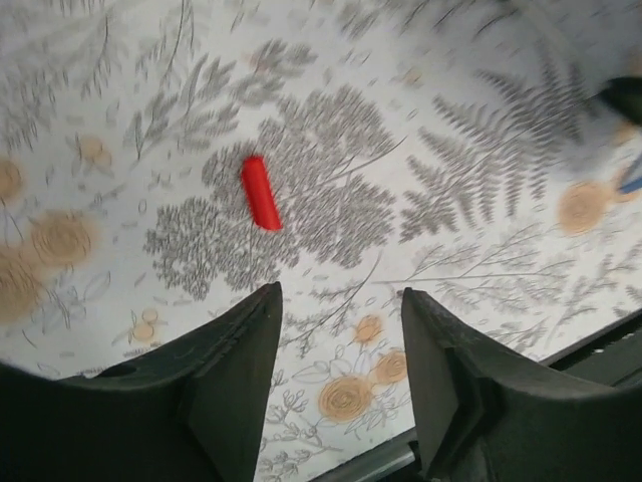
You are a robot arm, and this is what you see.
**Is it the case that pixel (631, 40) lies farther from the camera than pixel (158, 110)?
A) Yes
B) No**
A

**Tell me: pixel (97, 149) or pixel (434, 371), which is nearer the camera?
A) pixel (97, 149)
B) pixel (434, 371)**
B

**Given 20 mm, is pixel (573, 415) nearer the camera than that?
A) Yes
B) No**
B

